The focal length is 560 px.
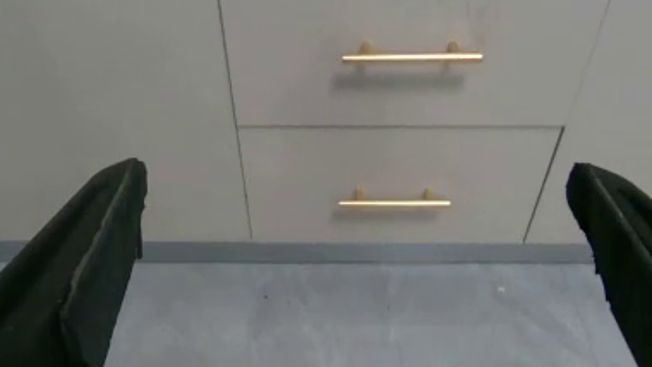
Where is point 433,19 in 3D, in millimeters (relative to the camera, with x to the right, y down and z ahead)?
(115, -177, 614)

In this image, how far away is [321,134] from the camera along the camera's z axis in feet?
2.40

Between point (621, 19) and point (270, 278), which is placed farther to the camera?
point (270, 278)

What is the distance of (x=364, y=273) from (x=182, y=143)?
335 mm

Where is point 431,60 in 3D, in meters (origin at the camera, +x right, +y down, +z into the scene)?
(0.118, -0.138, 0.639)

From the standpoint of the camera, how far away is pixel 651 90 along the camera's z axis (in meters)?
0.69

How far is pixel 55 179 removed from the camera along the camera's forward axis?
792mm

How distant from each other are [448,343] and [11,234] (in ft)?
2.27

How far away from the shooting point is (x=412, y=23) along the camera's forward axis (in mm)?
615

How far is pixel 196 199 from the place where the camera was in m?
0.83

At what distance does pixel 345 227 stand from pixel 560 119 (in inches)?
13.44

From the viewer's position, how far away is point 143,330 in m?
0.81

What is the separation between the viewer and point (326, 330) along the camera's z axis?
2.650 feet

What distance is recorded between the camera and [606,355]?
775mm

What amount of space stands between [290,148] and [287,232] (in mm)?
180

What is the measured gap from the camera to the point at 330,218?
0.85 metres

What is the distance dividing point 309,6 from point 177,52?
0.528 ft

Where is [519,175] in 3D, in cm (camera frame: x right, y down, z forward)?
(26.7, -1.1, 79.0)

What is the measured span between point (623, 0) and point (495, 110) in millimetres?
180
